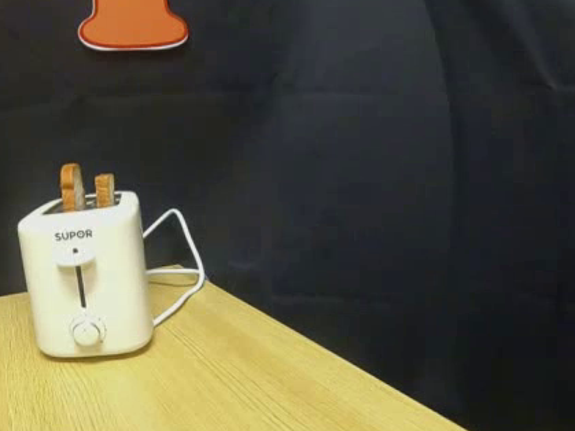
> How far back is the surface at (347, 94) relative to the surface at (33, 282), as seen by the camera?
0.32 meters.
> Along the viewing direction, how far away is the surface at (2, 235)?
0.57 meters.
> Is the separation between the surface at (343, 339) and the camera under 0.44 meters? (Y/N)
N.
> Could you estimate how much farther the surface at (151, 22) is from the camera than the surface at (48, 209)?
0.12 meters.
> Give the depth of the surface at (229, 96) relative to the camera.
0.71 meters.
